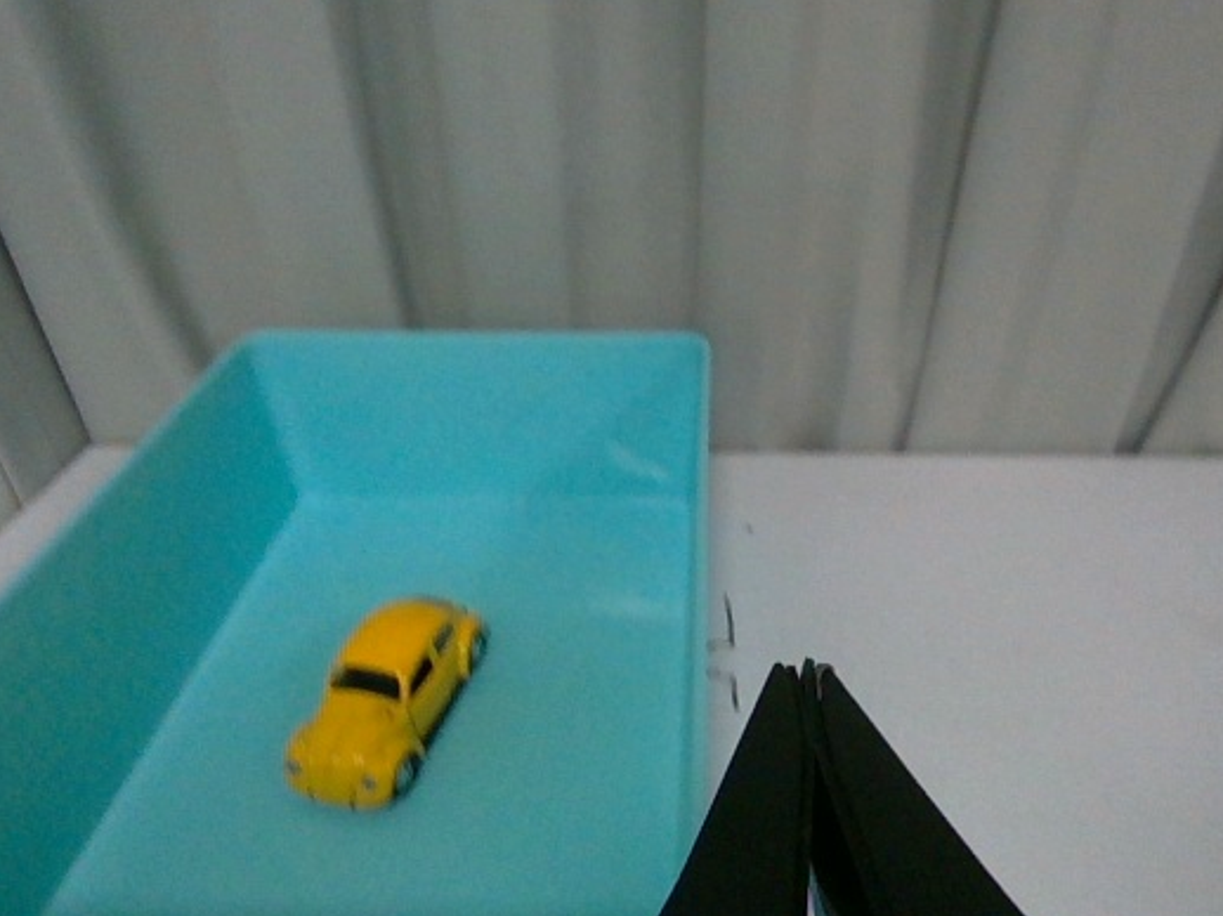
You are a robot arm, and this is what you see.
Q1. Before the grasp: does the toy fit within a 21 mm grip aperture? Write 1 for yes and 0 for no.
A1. 0

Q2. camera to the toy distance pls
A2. About 376 mm

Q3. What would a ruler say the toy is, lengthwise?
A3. About 91 mm

